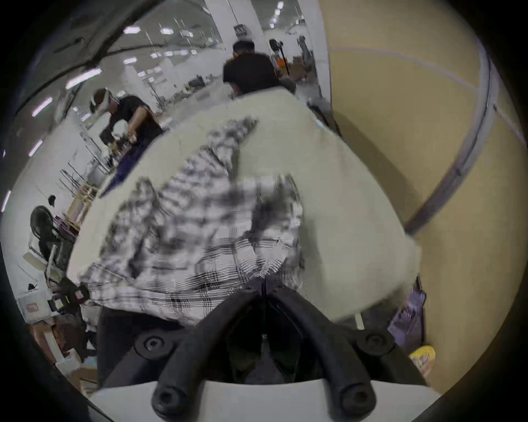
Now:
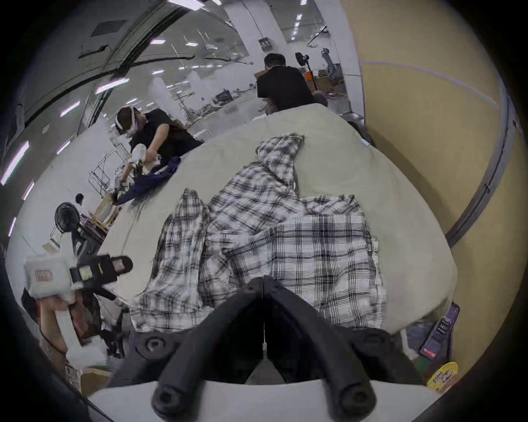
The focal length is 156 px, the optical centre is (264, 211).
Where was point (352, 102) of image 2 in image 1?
[322, 87]
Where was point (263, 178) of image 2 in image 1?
[205, 162]
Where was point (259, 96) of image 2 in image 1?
[225, 81]
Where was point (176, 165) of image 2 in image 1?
[141, 154]
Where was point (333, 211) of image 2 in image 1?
[267, 192]
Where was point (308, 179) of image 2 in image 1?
[252, 162]
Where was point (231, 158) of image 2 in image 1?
[187, 145]
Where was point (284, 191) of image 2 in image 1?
[219, 172]
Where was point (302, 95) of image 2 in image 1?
[267, 81]
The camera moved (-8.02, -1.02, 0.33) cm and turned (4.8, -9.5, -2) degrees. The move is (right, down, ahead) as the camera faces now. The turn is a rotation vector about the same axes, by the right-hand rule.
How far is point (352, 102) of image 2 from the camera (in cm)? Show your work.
Same point in image 1: (322, 87)
Lens distortion: too large to triangulate
Depth by eye: about 139.2 cm
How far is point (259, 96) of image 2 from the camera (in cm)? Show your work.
Same point in image 1: (225, 81)
Lens distortion: too large to triangulate
Depth by eye: about 122.4 cm
